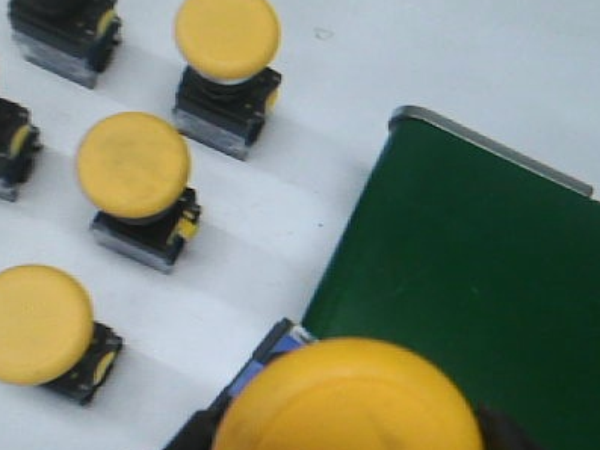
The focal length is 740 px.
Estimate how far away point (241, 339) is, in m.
0.32
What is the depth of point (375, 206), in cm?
26.9
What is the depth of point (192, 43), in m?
0.27
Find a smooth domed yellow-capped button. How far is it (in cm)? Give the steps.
Pixel: (133, 156)
Endpoints: (94, 203), (171, 126)
Size in pixels = √((171 − 94)² + (203 − 126)²) = 109 px
Physical size ≈ 3.7 cm
Distance from the camera = focal length × physical size ÷ size in pixels = 740 × 3.7 ÷ 109 = 25.1 cm
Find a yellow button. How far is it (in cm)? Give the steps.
Pixel: (30, 314)
Endpoints: (29, 265), (29, 384)
Size in pixels = 384 − 265 = 119 px
Physical size ≈ 3.8 cm
Distance from the camera = focal length × physical size ÷ size in pixels = 740 × 3.8 ÷ 119 = 23.6 cm
